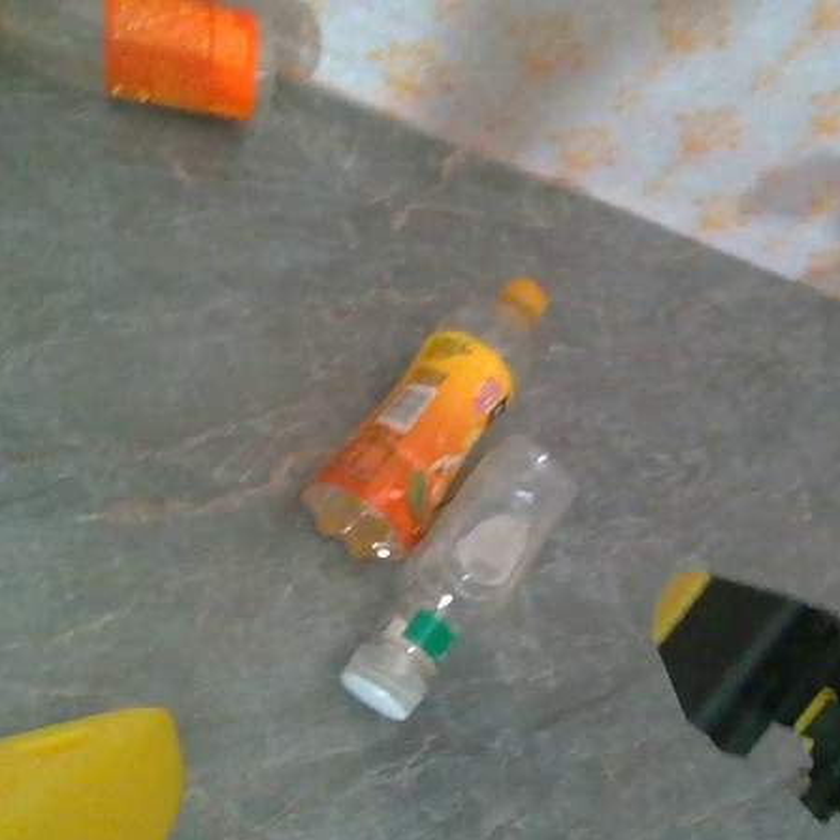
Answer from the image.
- To be placed on the white cap at pixel x=383, y=678, does the bottle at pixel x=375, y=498 have to go down or up in the frame?
- Down.
- Is the bottle currently left of the gripper?
- Yes.
- Which side of the frame should the white cap at pixel x=383, y=678 be slid toward to align with the gripper?
- Right.
